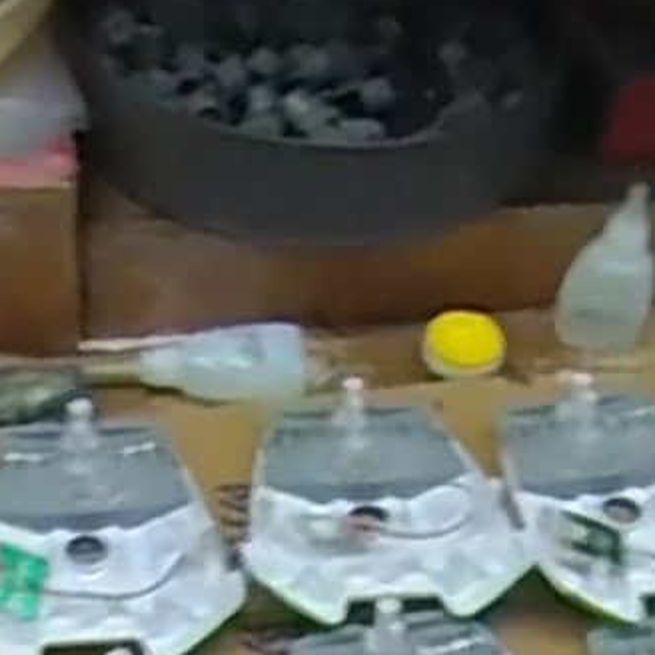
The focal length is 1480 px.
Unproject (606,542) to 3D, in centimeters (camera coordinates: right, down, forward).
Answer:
(10.0, 7.7, 53.6)

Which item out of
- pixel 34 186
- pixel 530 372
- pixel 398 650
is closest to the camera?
pixel 398 650

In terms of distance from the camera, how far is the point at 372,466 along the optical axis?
0.56 m

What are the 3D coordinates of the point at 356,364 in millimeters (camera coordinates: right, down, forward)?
(12, 16, 628)

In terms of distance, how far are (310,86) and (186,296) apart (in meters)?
0.10

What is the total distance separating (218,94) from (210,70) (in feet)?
0.05

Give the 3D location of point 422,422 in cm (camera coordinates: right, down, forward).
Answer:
(3.7, 3.7, 58.5)

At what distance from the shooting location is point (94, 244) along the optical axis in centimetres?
59.6

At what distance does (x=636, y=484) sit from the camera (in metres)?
0.58

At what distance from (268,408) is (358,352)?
0.06 metres

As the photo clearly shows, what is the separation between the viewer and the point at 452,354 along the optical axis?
62.1cm

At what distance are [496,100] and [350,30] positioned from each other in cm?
7.3

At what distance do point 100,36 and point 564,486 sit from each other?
0.844 ft

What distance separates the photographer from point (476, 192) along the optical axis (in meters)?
0.59

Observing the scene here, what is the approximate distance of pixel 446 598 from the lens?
1.693 feet

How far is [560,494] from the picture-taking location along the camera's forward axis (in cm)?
57.8

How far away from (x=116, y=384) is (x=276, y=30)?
0.17m

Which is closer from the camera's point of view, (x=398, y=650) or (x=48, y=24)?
(x=398, y=650)

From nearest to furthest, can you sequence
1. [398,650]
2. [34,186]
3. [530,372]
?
[398,650]
[34,186]
[530,372]

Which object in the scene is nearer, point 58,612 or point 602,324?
point 58,612

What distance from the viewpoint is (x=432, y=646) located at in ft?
1.65

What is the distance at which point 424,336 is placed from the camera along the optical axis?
62.3cm

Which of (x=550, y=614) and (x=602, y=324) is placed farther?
(x=602, y=324)
